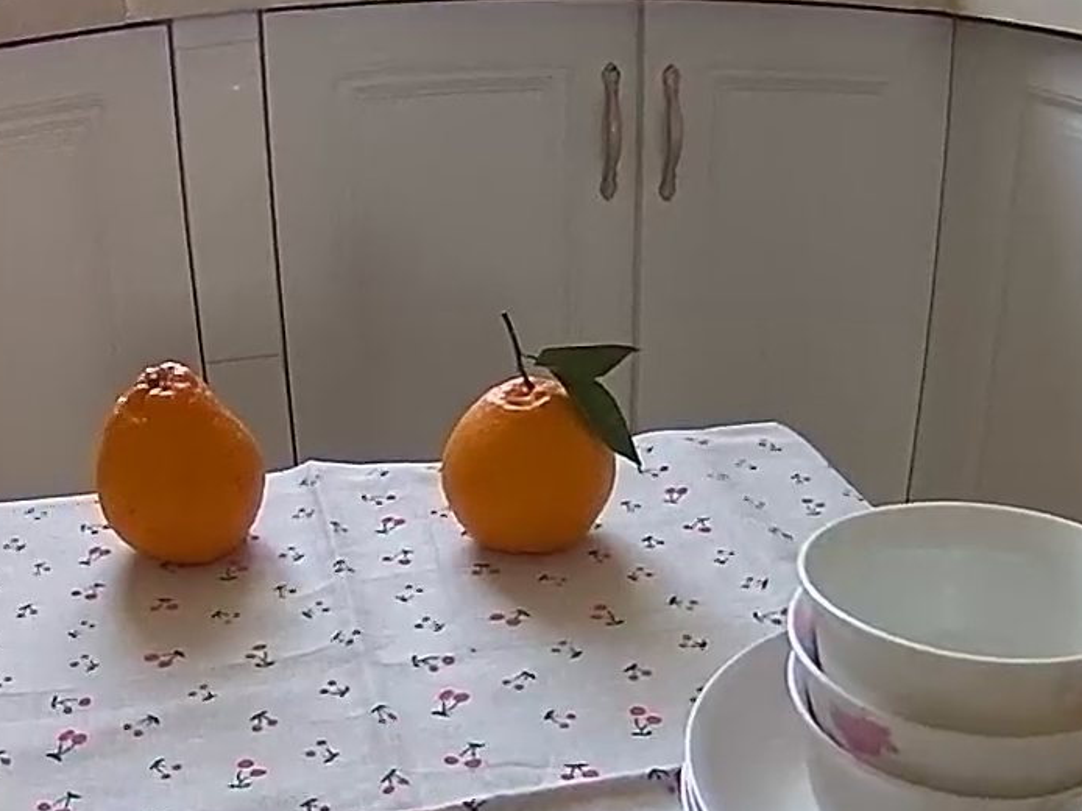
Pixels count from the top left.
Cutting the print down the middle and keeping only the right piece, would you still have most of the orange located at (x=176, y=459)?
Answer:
no
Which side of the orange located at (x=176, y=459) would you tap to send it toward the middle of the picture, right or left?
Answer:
left
